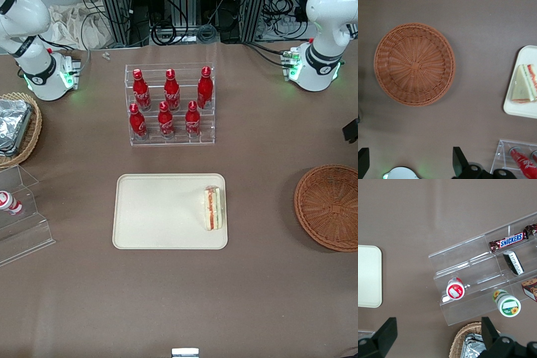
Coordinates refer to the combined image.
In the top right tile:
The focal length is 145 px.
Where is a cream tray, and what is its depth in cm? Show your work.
Position in the image: (535, 56)
Opposite edges: (526, 117), (535, 45)
Size in the image = sqrt((535 - 526)^2 + (117 - 45)^2) = 73 px
True size: about 27.4 cm
Depth = focal length * true size / size in the image = 145 * 27.4 / 73 = 54.4 cm
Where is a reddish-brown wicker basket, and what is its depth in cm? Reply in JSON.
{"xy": [414, 63], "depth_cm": 54.8}
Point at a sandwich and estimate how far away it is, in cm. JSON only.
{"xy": [526, 83], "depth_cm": 48.5}
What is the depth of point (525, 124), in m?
0.590
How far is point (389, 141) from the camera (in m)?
0.666
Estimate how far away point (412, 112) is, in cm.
61.9
